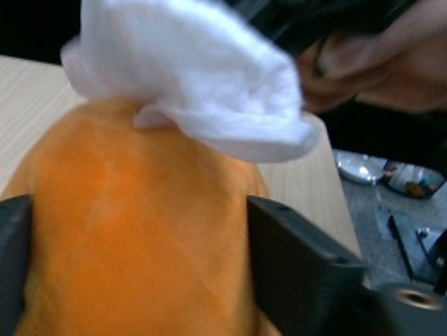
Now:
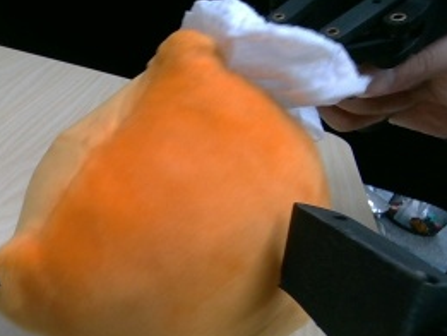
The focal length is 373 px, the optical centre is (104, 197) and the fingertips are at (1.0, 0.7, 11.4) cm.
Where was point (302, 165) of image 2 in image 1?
[245, 166]
